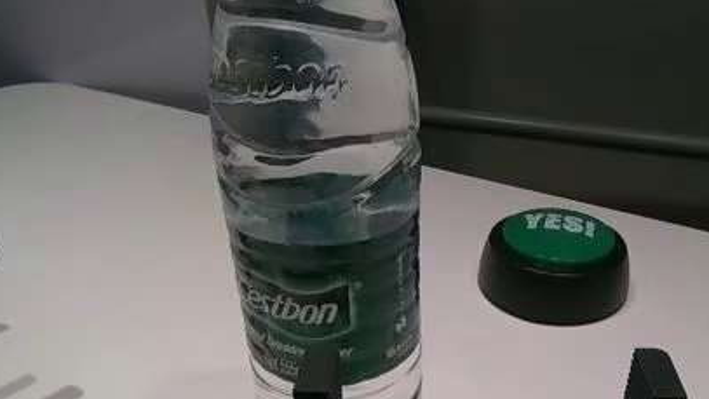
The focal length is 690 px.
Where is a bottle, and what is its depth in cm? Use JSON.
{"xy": [314, 82], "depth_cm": 18.1}
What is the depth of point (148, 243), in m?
0.464
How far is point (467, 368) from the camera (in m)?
0.350
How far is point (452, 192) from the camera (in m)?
0.545
